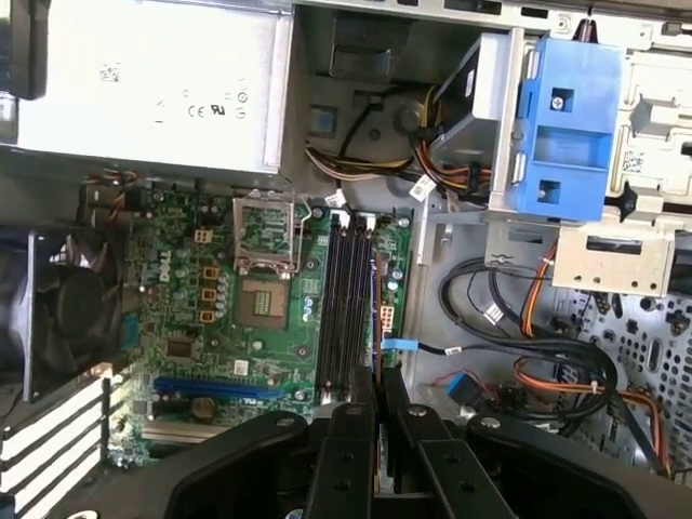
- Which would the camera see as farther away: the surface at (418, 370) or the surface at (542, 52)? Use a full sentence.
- Between the surface at (418, 370) and the surface at (542, 52), the object deeper in the scene is the surface at (418, 370).
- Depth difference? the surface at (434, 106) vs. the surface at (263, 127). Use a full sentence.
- Relative to the surface at (263, 127), the surface at (434, 106) is further back by 4.2 inches.
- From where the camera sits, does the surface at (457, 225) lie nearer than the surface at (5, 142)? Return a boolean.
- false
